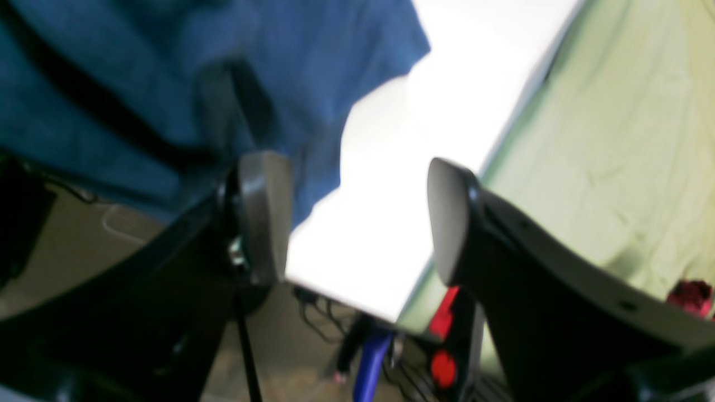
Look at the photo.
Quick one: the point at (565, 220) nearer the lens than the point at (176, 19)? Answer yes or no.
no
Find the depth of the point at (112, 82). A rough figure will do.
13cm
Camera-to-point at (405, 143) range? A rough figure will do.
20cm
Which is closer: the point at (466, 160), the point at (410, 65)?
the point at (410, 65)
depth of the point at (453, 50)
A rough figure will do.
20cm
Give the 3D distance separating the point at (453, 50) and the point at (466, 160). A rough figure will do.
8cm
